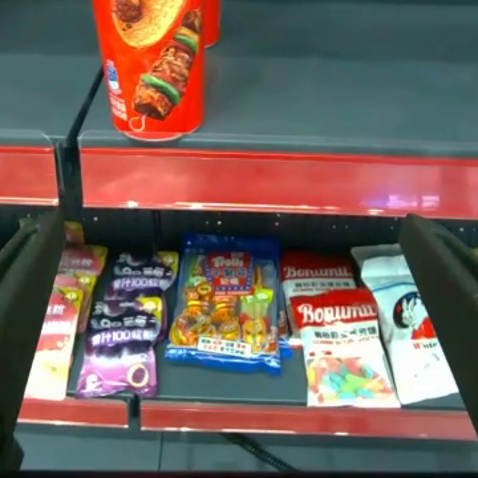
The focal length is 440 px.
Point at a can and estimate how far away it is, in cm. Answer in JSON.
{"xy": [148, 28], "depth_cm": 24.2}
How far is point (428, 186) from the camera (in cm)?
29.1
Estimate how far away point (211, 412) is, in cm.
58.9
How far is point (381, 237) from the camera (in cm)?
75.1
